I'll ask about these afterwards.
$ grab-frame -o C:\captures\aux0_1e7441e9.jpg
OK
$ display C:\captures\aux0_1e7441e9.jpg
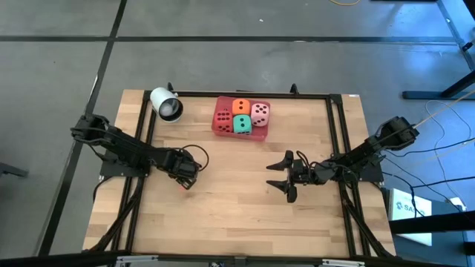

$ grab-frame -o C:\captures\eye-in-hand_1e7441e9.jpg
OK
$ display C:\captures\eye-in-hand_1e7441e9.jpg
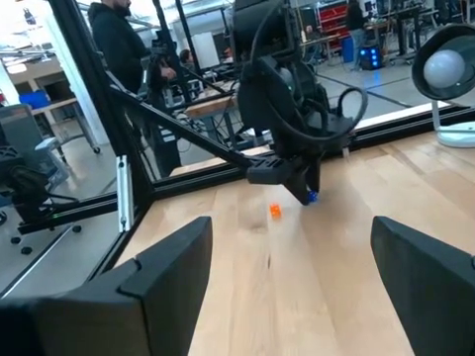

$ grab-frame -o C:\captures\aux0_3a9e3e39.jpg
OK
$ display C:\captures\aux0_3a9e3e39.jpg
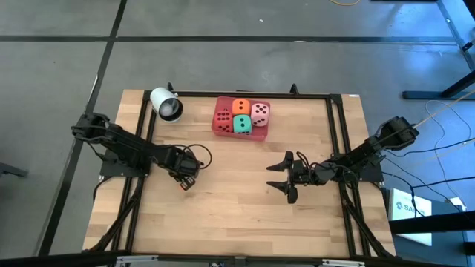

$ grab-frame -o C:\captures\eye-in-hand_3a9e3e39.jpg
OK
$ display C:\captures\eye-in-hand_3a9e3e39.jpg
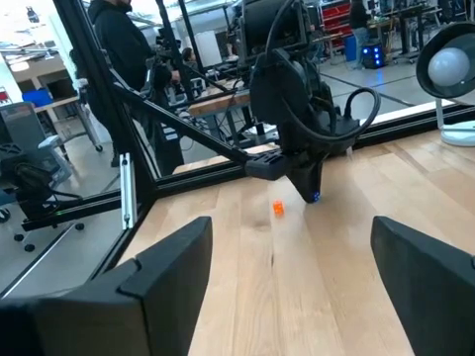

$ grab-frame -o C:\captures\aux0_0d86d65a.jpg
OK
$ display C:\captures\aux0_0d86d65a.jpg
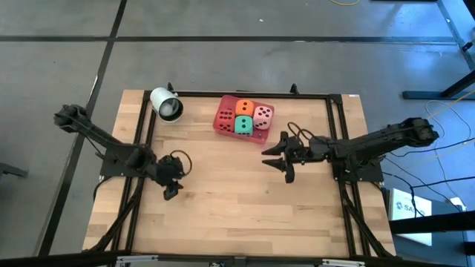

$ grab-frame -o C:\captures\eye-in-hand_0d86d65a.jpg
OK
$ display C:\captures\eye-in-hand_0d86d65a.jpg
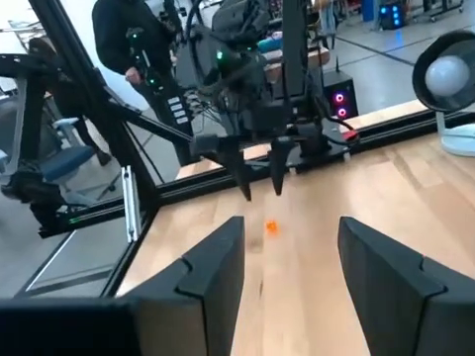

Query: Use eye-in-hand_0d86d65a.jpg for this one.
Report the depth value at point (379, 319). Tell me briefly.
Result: The depth at point (379, 319) is 7.6 centimeters.
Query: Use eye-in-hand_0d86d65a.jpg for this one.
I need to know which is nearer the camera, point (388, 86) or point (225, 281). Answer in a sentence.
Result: Checking point (388, 86) against point (225, 281), the one with less depth is point (225, 281).
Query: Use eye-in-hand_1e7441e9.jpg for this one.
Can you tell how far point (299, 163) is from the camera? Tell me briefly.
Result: From the lens, point (299, 163) is about 41.6 centimeters away.
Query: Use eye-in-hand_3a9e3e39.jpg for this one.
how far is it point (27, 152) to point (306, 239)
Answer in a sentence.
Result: The direct distance between point (27, 152) and point (306, 239) works out to 61.7 centimeters.
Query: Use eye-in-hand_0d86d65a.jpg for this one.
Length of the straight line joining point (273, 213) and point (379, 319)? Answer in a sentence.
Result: Measured in 3D, the distance from point (273, 213) to point (379, 319) is 45.6 centimeters.
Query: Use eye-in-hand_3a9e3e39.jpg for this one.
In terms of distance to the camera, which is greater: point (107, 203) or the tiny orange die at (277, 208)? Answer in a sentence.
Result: Checking point (107, 203) against the tiny orange die at (277, 208), the farther from the camera turns out to be point (107, 203).
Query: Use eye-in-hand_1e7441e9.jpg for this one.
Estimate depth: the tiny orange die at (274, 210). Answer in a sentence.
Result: The tiny orange die at (274, 210) is at a depth of 48.0 centimeters.
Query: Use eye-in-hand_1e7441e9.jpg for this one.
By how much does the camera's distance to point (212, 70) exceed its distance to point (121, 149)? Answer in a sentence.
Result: Compared with point (121, 149), point (212, 70) is farther from the lens by 188.4 centimeters.
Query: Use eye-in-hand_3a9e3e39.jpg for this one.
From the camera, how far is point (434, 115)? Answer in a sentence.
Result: Judging by eye, point (434, 115) is 61.9 centimeters from the camera.
